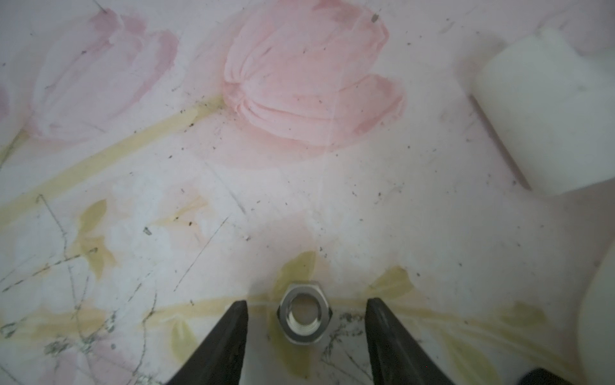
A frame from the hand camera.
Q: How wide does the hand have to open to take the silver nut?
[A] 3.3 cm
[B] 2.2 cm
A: [B] 2.2 cm
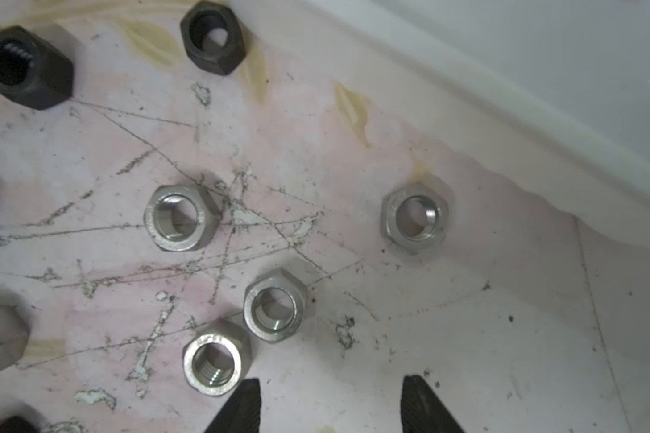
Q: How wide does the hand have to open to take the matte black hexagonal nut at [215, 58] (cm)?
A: 2.2 cm.
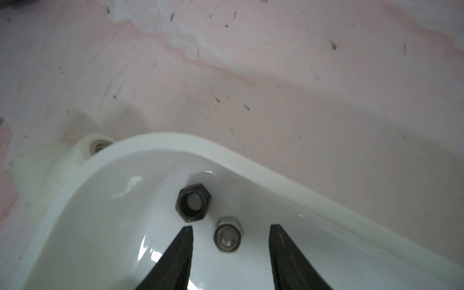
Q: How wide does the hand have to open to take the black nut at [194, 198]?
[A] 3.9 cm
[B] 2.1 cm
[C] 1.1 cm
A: [B] 2.1 cm
